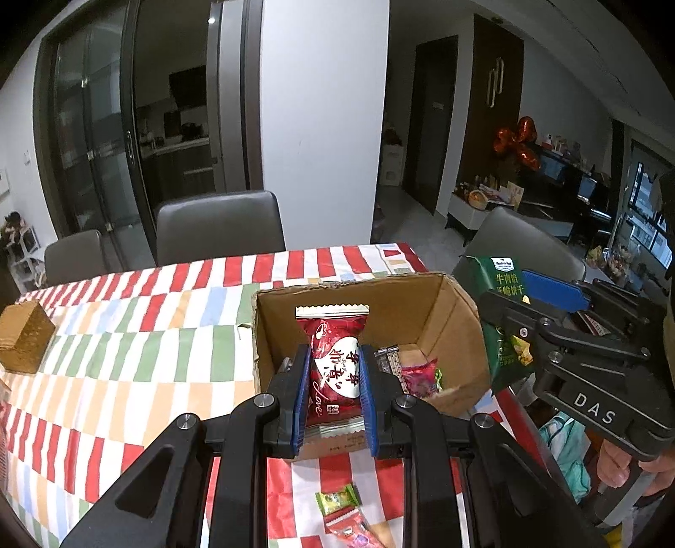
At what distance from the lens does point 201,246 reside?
25.10 inches

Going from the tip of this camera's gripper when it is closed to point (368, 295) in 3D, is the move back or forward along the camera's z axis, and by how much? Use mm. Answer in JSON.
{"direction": "forward", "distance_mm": 162}

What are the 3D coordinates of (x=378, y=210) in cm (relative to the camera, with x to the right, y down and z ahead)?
(35.7, -61.5, 201.1)

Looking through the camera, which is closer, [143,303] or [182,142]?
[143,303]

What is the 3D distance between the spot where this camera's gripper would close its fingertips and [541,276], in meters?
0.146

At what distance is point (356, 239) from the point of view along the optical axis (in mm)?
1513

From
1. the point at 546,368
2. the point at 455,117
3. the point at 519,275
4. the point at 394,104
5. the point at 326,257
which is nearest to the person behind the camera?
the point at 546,368

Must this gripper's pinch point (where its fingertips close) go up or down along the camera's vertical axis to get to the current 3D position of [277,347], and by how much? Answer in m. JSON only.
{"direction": "down", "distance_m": 0.044}

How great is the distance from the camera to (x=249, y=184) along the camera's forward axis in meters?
1.179

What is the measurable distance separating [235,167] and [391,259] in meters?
1.109

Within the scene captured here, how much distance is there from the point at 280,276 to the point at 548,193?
126.69 inches

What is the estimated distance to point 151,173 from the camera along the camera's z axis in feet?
8.186

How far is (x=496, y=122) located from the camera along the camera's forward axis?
1.709m

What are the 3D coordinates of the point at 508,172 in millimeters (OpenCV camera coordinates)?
(1733, -1135, 1963)

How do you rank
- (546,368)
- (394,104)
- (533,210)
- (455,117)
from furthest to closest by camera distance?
(394,104) → (533,210) → (455,117) → (546,368)

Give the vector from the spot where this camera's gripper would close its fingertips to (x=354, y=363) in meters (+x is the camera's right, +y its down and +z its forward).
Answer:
(0.009, -0.002, -0.023)

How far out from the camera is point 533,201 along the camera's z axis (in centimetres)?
213.3

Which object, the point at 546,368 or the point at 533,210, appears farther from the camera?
the point at 533,210

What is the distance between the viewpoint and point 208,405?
30.1 cm

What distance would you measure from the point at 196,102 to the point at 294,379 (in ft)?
12.152

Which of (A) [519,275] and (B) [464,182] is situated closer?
(A) [519,275]

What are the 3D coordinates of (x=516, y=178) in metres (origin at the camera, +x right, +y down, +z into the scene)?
(1.801, -1.072, 1.934)

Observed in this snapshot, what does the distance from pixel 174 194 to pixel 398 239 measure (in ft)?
9.324

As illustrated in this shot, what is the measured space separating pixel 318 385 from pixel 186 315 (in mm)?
422

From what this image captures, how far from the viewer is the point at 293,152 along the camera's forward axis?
1117mm

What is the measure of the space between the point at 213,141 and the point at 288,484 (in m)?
1.563

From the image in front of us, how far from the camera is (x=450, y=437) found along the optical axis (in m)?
0.064
